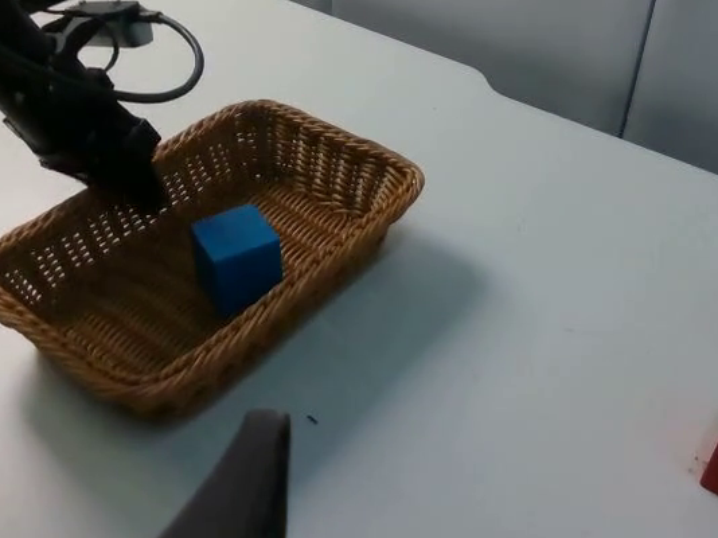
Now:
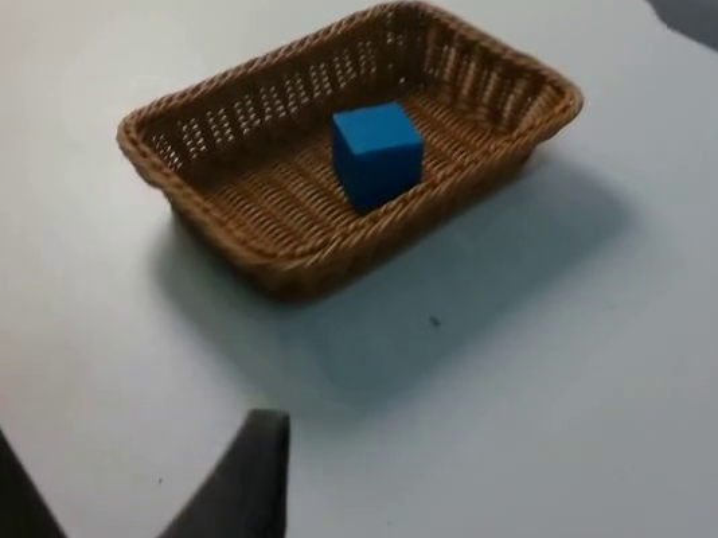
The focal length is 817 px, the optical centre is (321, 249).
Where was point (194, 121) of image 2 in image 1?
[49, 250]
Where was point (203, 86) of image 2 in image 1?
[54, 213]
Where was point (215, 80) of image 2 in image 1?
[67, 204]
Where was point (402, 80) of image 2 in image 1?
[258, 176]
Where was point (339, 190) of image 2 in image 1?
[204, 299]
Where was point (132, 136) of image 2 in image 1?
out of view
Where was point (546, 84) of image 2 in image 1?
[389, 166]
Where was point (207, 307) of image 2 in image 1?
[80, 441]
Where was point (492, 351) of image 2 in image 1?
[371, 438]
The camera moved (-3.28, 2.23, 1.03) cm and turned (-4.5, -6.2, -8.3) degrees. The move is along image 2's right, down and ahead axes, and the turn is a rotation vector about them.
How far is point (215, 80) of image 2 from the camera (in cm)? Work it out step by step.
Match in image 1: (67, 204)
Lens distortion: small
Corrected for the turn = (67, 204) rotated by (4.5, 6.2, 8.3) degrees = (173, 112)
Disparity in x = 173 - 215 = -42 px
Pixels from centre = 173 - 321 = -148 px
Depth = (focal length * move right - pixels from centre * move ahead) / disparity = (817 * (-3.28) - (-148) * 1.03) / (-42) = (-2679.76 - (-152.44)) / (-42) = -2527.32 / (-42) = 60.2 cm
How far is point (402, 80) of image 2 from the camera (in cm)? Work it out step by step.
Match in image 1: (258, 176)
Lens distortion: small
Corrected for the turn = (258, 176) rotated by (4.5, 6.2, 8.3) degrees = (362, 109)
Disparity in x = 362 - 402 = -40 px
Pixels from centre = 362 - 321 = 41 px
Depth = (focal length * move right - pixels from centre * move ahead) / disparity = (817 * (-3.28) - 41 * 1.03) / (-40) = (-2679.76 - 42.23) / (-40) = -2721.99 / (-40) = 68.0 cm
